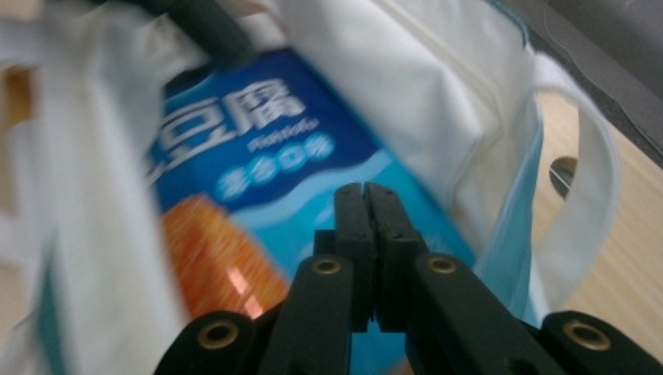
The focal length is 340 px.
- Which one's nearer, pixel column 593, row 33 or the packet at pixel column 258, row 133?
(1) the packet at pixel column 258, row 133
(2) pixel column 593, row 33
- 1
